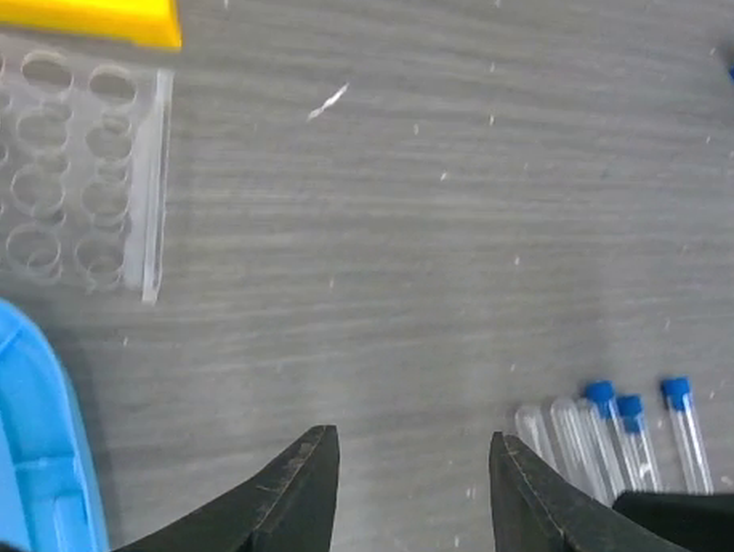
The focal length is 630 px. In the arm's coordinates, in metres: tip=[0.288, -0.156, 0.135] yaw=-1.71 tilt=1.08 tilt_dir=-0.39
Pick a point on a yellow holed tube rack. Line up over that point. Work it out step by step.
Yellow holed tube rack: at (137, 13)
Spot straight below the gripper: (288, 446)
Offset right in the image ≈ -0.069 m
Offset up in the image ≈ 0.157 m
Image right, in the arm's axes = (cos(yaw), sin(yaw)) = (cos(-1.71), sin(-1.71)) = (-0.139, -0.990)
Image up, in the arm's axes = (-sin(yaw), cos(yaw)) = (0.990, -0.139)
Move = offset right × image right + offset up × image up = -0.069 × (-0.139, -0.990) + 0.157 × (0.990, -0.139) = (0.165, 0.046) m
Goal = tip + move = (0.288, -0.156) + (0.165, 0.046) = (0.453, -0.110) m
Distance to move = √(0.165² + 0.046²) = 0.171 m
Lined up before the move (within 0.02 m)? 0.171 ≥ 0.02, so no
